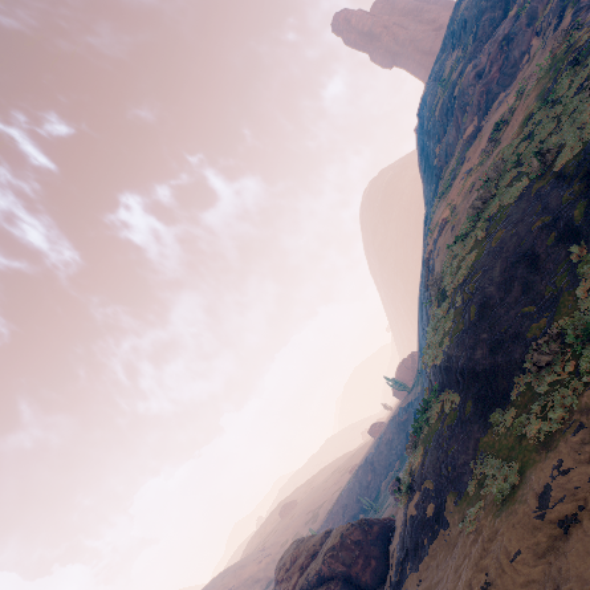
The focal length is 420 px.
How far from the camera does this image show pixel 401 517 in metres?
16.3

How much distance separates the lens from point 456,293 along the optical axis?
17.6 metres

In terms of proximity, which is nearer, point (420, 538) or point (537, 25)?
point (420, 538)

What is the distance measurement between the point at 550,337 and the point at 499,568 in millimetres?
6154

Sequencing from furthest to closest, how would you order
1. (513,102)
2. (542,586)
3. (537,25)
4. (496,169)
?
(537,25) > (513,102) > (496,169) > (542,586)

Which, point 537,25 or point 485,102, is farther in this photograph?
point 485,102

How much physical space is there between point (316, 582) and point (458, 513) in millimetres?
10089

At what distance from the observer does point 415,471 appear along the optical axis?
635 inches

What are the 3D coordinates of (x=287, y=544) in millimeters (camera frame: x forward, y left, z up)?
(74680, 1504, -46250)

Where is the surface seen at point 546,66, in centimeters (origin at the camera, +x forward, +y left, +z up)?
(2351, -1264, 1134)

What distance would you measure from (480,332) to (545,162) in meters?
6.81

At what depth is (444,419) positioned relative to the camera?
15.5 metres

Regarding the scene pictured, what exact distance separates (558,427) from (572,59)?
18.1 meters

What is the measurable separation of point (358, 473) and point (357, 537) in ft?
155

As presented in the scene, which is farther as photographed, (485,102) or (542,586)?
(485,102)

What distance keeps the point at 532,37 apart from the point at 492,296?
27.3 m

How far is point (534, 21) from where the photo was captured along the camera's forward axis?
111ft

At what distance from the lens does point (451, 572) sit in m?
11.2

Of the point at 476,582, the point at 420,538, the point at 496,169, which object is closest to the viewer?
the point at 476,582

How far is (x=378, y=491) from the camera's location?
58864mm

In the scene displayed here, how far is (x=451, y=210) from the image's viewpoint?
29.4 m

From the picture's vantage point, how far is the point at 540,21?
1277 inches

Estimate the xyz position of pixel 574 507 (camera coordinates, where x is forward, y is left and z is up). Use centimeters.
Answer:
(842, -547, -421)
